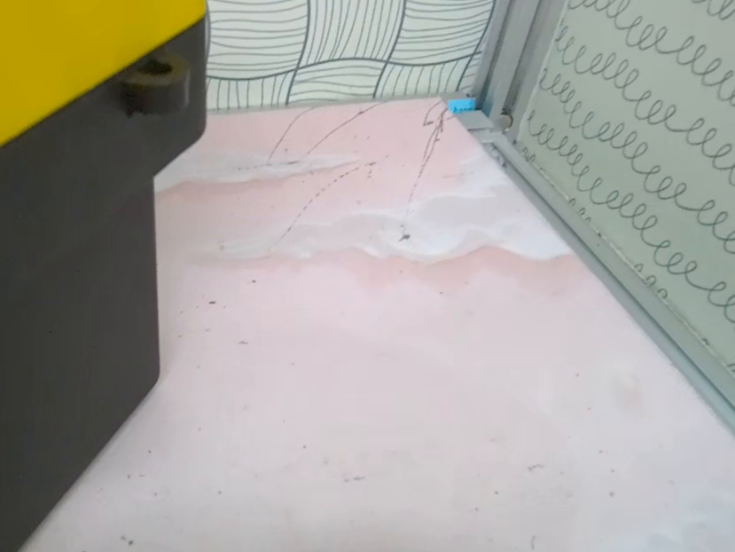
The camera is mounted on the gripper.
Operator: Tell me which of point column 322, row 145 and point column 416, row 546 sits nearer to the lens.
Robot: point column 416, row 546
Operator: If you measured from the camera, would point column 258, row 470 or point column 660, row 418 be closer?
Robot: point column 258, row 470
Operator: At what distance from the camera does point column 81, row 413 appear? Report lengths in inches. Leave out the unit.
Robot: 6.6
